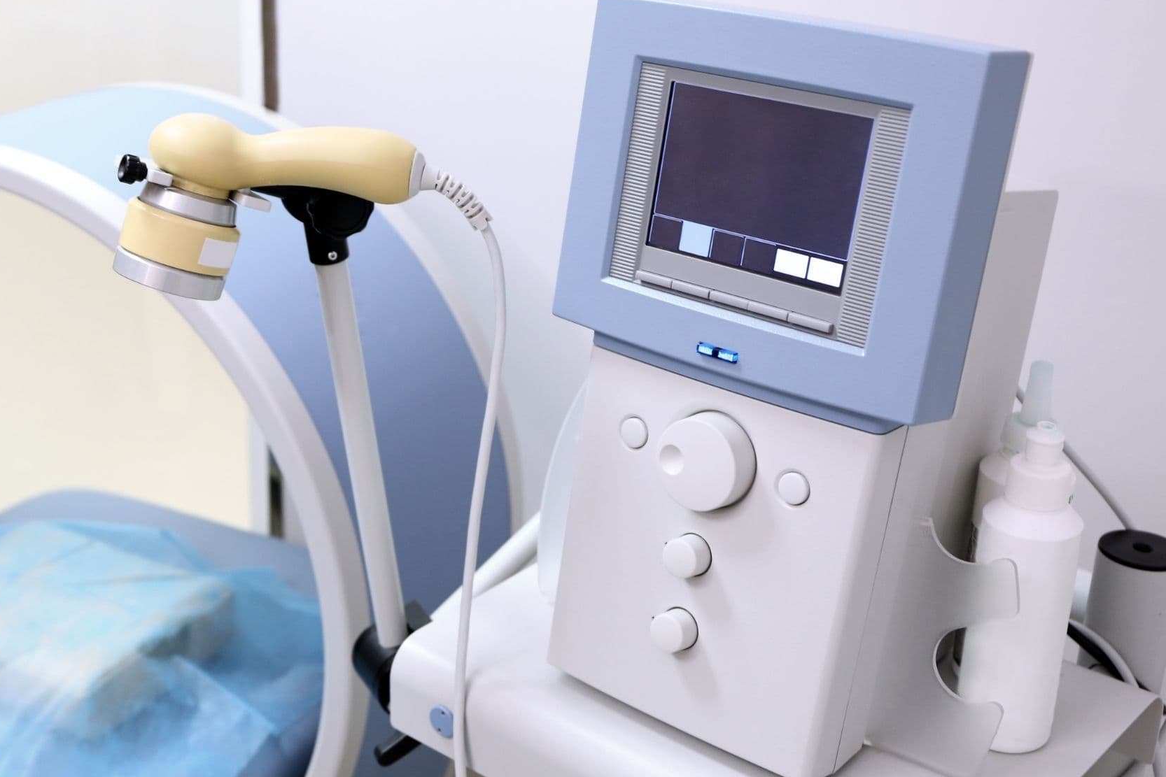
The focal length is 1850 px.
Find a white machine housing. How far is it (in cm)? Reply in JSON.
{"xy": [782, 366], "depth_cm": 86.3}
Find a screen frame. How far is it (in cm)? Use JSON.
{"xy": [915, 235], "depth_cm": 81.2}
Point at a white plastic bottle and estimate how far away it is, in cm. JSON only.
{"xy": [1041, 592], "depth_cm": 92.3}
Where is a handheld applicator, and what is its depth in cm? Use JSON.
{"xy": [226, 177], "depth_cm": 93.7}
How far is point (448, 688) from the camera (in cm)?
101.9
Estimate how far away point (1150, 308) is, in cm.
126.9
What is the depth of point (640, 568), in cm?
94.9
